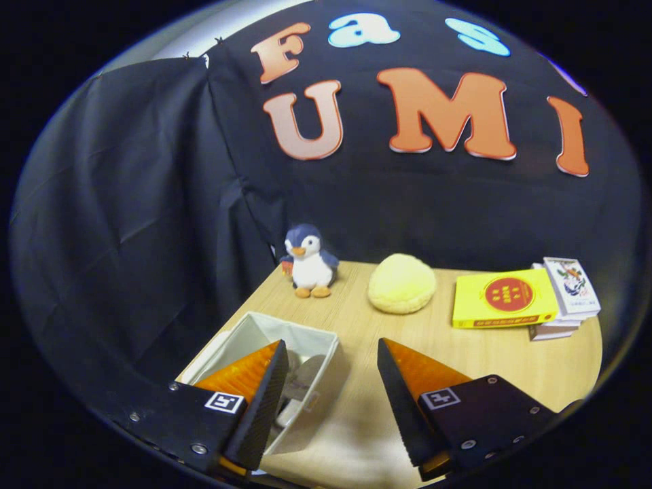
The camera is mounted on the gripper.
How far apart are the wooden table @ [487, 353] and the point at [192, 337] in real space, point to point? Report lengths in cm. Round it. 109 centimetres
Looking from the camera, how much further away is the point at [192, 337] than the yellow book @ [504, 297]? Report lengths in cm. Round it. 42 centimetres
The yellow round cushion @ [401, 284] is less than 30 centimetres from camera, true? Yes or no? no
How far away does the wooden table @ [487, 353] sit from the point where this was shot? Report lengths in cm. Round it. 33 centimetres
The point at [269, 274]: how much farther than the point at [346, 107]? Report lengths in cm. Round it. 56 centimetres
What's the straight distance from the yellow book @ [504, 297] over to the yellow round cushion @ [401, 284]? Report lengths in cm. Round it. 26 centimetres
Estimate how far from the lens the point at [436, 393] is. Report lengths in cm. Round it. 6 centimetres
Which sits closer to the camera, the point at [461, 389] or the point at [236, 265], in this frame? the point at [461, 389]
